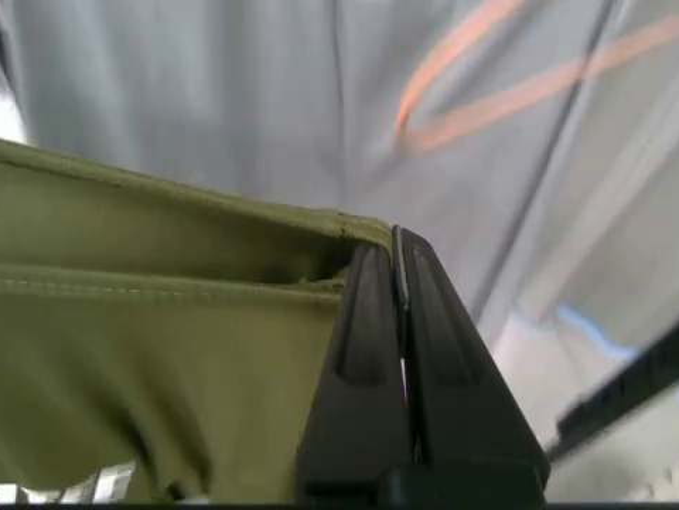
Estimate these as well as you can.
Distance, the surface at (546, 265) to the surface at (526, 189)?
A. 39.6 cm
B. 22.4 cm

B

Give me the direct distance from the surface at (593, 131) to the surface at (637, 403).
A. 62.1 cm
B. 132.6 cm

A

How far off is the surface at (526, 189) from whoever took this picture?
A. 212.7 cm
B. 99.8 cm

B

Distance of the surface at (637, 403) from the lens?
A. 152.6 cm
B. 83.1 cm
C. 280.2 cm
D. 45.2 cm

D

Camera distance of the surface at (546, 265)?
A. 110.7 cm
B. 74.9 cm

A

what depth is the surface at (474, 57) at
A. 173.5 cm
B. 90.8 cm

B

Which is closest to the camera between the surface at (593, 131) and the surface at (601, 251)?
A. the surface at (593, 131)
B. the surface at (601, 251)

A

The surface at (659, 468) — depth?
A. 337.1 cm
B. 184.8 cm
C. 55.6 cm
D. 101.3 cm

D

